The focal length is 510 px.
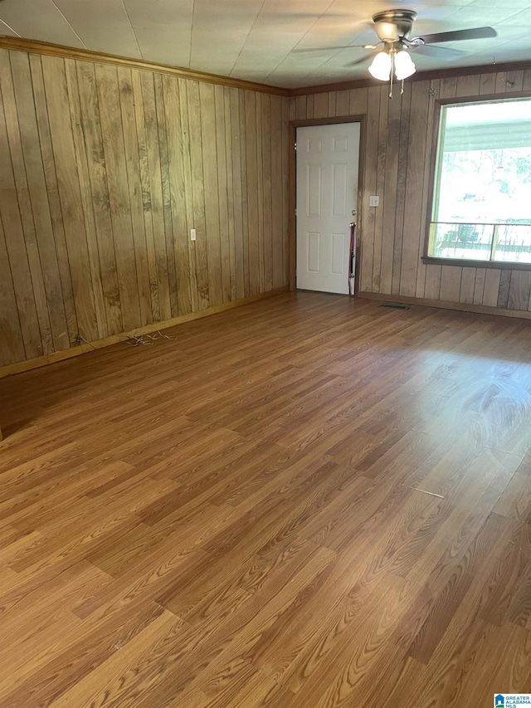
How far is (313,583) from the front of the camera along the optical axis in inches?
73.4

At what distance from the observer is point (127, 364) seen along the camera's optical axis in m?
4.24

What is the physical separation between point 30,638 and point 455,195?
5489 mm

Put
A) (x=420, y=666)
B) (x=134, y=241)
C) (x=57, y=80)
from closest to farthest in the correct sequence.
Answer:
(x=420, y=666)
(x=57, y=80)
(x=134, y=241)

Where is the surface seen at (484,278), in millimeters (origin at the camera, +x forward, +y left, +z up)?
(5512, -2368, 815)

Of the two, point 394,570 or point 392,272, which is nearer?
point 394,570

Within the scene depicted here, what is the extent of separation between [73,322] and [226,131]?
2718 mm

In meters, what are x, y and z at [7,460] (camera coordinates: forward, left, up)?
(2.79, 1.41, -0.58)

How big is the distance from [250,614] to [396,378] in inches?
94.2

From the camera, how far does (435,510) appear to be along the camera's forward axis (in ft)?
7.45

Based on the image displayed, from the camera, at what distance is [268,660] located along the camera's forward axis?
61.6 inches

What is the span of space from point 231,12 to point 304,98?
3242 millimetres

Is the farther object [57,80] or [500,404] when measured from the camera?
[57,80]

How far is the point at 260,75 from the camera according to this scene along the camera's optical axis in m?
5.32

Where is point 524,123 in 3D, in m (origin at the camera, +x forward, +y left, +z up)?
(5.02, -2.55, 2.26)

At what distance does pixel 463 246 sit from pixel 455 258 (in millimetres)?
143

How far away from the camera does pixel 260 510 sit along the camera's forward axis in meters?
2.29

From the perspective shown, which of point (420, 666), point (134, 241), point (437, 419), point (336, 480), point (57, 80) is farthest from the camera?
point (134, 241)

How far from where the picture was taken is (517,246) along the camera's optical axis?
207 inches

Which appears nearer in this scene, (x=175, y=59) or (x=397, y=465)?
(x=397, y=465)

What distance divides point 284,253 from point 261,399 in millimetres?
3737

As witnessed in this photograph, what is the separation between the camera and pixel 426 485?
2.46 m

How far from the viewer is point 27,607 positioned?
179 cm
